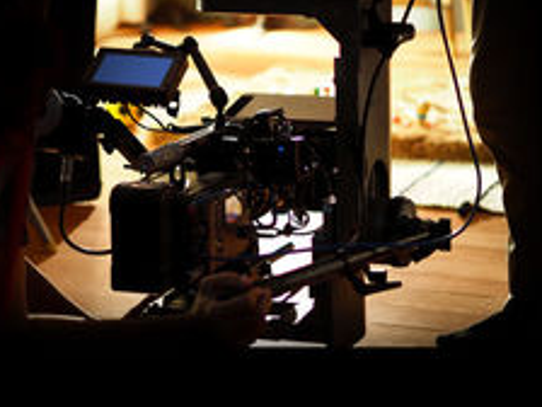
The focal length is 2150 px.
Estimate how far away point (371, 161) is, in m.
3.872
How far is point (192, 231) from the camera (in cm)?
359.2
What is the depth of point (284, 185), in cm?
376.3
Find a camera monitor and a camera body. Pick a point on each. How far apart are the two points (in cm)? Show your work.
Camera monitor: pixel (136, 76), depth ≈ 362.6 cm
Camera body: pixel (221, 199), depth ≈ 368.7 cm
Offset across the image ≈ 25.9 cm
Depth offset = 368.7 − 362.6 = 6.1 cm
Total distance = √(offset across the image² + depth offset²) = √(25.9² + 6.1²) = 26.6 cm
